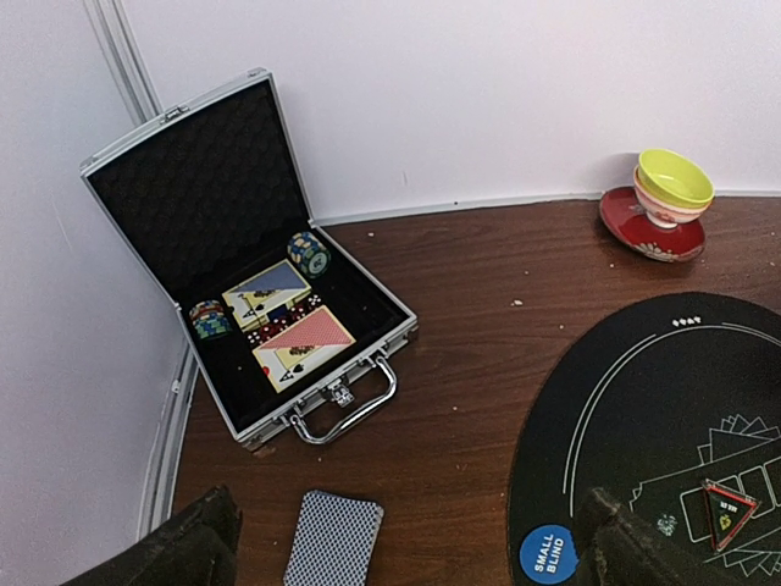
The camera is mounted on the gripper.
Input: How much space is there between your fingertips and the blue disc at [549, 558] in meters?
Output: 0.247 metres.
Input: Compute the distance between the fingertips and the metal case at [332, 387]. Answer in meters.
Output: It measures 0.277 metres.
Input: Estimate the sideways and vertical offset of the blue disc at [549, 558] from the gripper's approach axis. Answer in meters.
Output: Shift 0.112 metres right and 0.198 metres down.
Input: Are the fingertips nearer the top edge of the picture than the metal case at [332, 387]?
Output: No.
